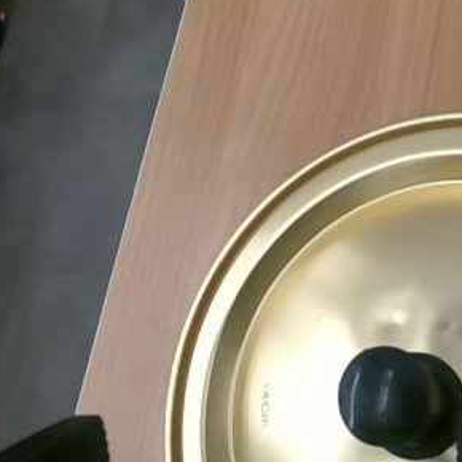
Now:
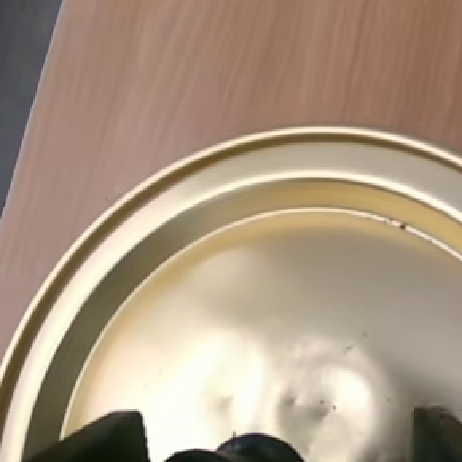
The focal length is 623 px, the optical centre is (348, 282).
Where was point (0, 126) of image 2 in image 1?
[74, 180]
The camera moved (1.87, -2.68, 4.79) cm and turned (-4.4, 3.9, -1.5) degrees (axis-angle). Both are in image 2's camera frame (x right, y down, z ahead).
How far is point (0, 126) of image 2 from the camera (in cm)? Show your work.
Same point in image 1: (74, 180)
Lens distortion: too large to triangulate
Estimated depth ≈ 125.2 cm
